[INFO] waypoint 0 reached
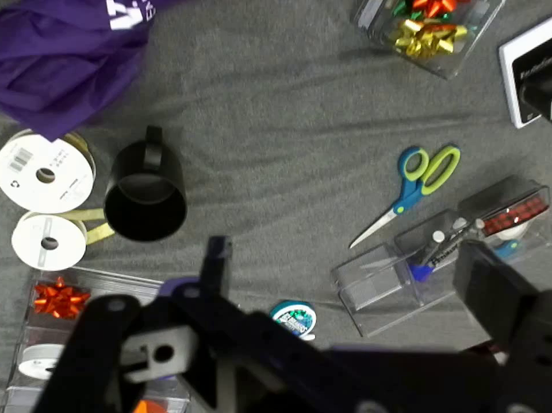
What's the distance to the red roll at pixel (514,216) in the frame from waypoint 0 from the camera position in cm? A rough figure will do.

About 58 cm.

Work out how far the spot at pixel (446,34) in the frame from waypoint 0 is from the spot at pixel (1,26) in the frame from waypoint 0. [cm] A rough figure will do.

About 39 cm.

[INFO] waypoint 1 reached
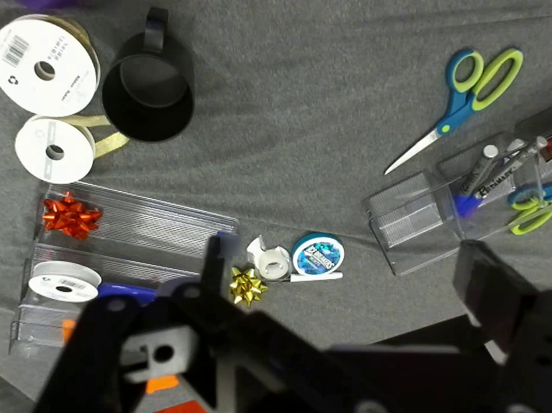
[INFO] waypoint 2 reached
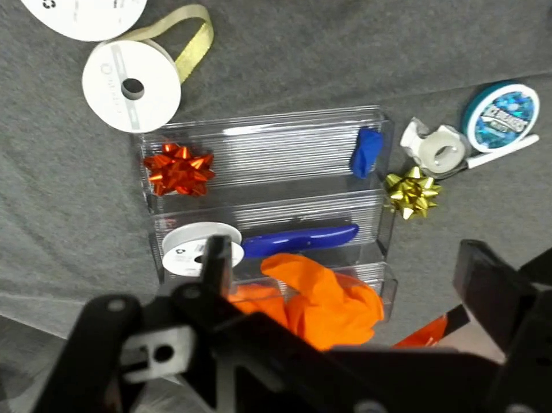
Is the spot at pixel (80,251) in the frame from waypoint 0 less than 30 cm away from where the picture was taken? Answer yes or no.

No.

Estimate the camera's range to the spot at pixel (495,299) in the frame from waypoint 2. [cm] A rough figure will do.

About 14 cm.

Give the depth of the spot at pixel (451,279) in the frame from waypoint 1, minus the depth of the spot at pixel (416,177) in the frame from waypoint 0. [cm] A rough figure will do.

12 cm.

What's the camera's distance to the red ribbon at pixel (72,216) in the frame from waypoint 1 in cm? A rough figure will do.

About 52 cm.

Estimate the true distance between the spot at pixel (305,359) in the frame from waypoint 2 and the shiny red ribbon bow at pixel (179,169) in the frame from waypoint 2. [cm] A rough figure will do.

About 35 cm.

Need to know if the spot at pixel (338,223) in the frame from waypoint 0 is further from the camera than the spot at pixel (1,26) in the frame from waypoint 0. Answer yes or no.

Yes.

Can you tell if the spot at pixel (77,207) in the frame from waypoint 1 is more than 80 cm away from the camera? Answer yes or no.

No.

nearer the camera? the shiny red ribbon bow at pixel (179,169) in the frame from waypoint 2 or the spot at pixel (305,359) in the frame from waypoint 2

The spot at pixel (305,359) in the frame from waypoint 2.

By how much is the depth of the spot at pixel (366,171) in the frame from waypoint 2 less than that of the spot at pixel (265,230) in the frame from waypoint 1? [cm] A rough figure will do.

14 cm.

